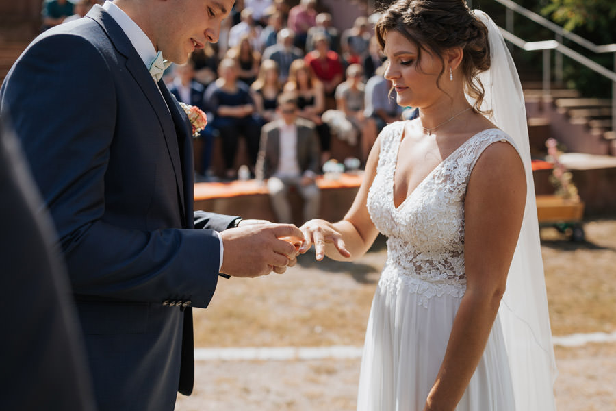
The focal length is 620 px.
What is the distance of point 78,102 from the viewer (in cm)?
162

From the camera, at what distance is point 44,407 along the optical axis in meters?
0.64

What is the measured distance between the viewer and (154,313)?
6.35 ft

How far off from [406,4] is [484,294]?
1152 mm

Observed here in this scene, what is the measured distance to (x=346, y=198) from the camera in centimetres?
966

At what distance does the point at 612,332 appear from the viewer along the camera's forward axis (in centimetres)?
587

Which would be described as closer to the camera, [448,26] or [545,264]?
[448,26]

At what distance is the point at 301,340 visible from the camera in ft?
18.8

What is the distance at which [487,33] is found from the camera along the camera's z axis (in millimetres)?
2488

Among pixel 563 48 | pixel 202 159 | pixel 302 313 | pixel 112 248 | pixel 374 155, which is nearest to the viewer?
pixel 112 248

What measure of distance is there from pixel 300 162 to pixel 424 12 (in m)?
7.02

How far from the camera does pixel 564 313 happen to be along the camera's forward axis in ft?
21.0

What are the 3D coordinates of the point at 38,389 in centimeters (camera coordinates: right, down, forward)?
(-28, 19, 63)

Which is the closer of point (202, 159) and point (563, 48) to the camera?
point (202, 159)

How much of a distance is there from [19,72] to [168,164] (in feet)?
1.63

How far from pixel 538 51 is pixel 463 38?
646 inches

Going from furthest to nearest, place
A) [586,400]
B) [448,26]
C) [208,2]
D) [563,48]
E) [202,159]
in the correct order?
[563,48] > [202,159] > [586,400] > [448,26] > [208,2]

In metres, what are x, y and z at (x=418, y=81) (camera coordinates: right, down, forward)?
(0.43, -0.48, 2.41)

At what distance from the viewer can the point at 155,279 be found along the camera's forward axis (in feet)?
5.58

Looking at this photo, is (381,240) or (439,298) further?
(381,240)

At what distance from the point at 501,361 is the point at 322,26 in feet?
37.1

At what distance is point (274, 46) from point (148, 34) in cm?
966

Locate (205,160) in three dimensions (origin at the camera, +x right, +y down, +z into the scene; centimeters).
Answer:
(-169, -74, 1021)
